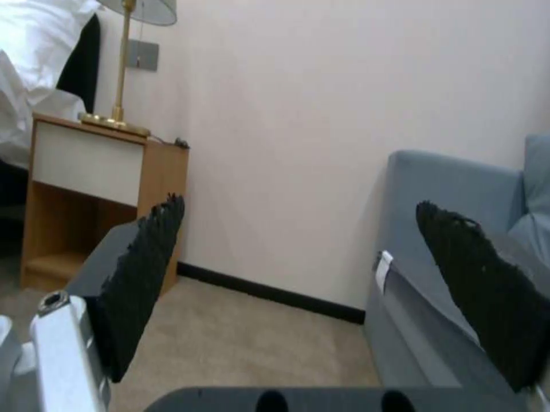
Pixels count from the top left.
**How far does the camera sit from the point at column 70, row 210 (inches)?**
Roughly 42.5 in.

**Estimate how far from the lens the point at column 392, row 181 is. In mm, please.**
Roughly 1080 mm.

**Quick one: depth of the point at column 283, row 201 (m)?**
Roughly 1.240 m.

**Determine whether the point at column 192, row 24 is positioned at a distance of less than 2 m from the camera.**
Yes.

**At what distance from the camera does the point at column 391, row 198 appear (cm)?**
Roughly 107.1 cm.

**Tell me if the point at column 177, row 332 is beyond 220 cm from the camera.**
No.

